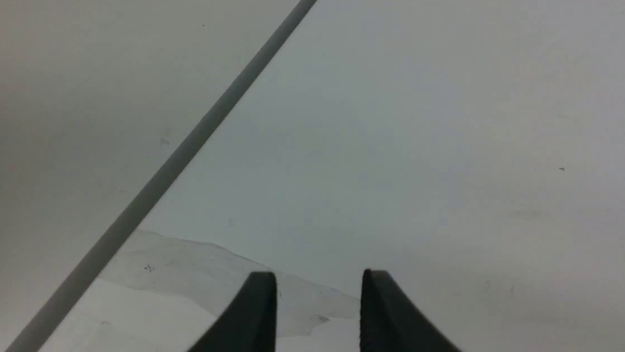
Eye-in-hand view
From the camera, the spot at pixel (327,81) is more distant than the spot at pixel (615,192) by 5 inches.
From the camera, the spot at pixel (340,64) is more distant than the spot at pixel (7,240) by 4 inches.
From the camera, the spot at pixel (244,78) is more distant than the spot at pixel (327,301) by 7 inches.
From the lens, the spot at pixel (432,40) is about 20 inches away.
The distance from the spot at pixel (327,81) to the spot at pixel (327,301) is 9 inches.
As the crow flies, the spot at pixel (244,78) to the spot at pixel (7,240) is 10 inches.
